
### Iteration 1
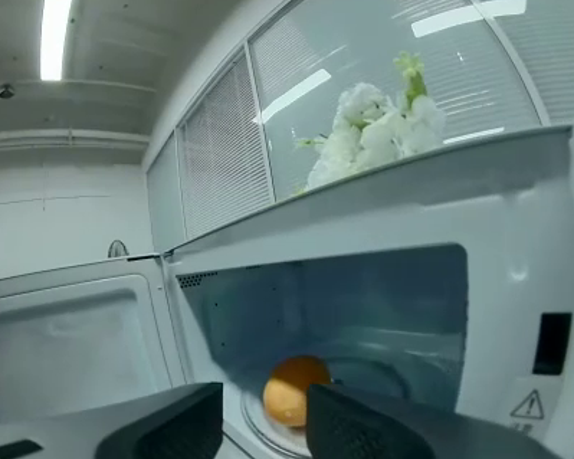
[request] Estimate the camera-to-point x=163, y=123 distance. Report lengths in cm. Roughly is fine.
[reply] About 210 centimetres
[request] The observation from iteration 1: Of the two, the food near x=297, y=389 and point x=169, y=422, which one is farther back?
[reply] The food near x=297, y=389

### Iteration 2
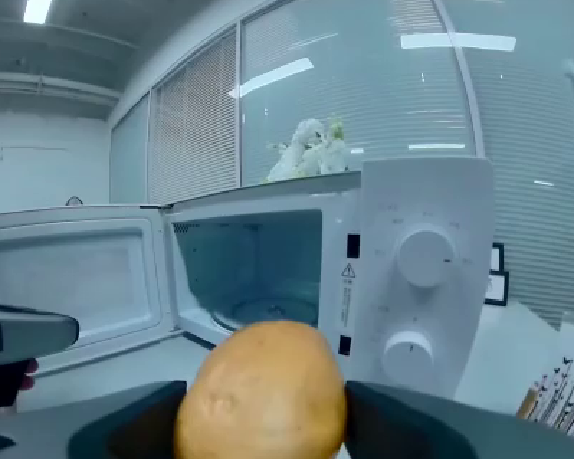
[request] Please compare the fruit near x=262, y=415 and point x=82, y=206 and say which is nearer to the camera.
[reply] The fruit near x=262, y=415
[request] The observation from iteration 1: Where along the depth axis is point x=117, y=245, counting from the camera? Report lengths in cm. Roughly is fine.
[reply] About 194 centimetres
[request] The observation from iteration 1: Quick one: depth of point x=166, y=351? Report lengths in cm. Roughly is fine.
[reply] About 22 centimetres
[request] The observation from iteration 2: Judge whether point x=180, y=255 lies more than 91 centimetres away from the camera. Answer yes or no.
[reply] No
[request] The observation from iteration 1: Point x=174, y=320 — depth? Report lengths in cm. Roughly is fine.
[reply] About 24 centimetres
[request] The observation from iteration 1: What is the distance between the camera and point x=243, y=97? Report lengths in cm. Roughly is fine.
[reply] About 127 centimetres
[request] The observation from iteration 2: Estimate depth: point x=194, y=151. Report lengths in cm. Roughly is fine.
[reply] About 139 centimetres
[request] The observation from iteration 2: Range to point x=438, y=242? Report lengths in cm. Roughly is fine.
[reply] About 13 centimetres
